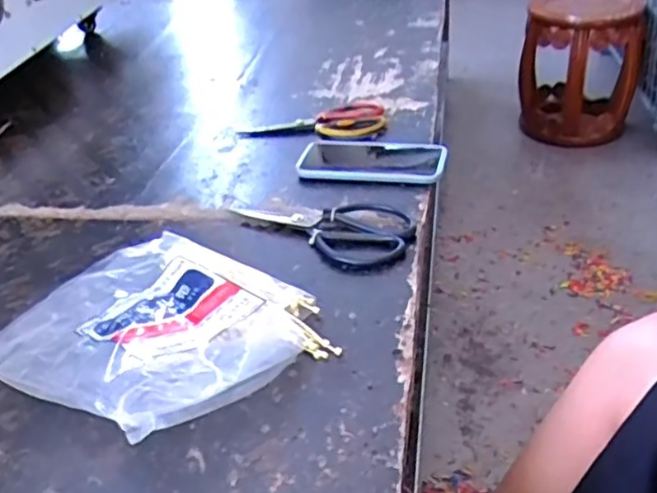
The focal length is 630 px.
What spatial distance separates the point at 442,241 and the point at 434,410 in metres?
0.520

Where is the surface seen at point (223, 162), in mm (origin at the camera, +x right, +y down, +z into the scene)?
(-130, -104, 795)

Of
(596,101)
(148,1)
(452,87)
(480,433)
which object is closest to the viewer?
(480,433)

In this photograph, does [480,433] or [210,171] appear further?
[480,433]

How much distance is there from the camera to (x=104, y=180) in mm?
784

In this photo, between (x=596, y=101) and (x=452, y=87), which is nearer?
(x=596, y=101)

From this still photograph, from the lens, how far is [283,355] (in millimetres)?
479

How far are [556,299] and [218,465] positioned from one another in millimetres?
1058

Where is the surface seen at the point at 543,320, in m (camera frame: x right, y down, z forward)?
(0.440, 0.151, 1.279)

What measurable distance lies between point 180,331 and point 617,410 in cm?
35.3

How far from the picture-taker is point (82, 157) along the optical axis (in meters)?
0.850

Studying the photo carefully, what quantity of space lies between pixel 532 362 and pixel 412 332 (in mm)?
780

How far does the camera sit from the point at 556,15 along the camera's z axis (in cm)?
161.1

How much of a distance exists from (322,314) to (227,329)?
0.272ft

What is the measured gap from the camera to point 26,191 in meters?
0.771

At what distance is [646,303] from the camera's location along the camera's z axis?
4.253 feet

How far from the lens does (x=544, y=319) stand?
128.1cm

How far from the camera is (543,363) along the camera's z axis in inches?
47.03

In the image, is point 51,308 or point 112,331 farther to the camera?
point 51,308

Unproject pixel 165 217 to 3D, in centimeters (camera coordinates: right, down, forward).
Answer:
(-17.8, -3.2, 70.0)

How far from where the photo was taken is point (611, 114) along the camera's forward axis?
1.764 meters

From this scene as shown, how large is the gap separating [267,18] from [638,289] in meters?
1.040

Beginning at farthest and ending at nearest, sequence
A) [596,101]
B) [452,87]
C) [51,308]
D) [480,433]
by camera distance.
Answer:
[452,87], [596,101], [480,433], [51,308]
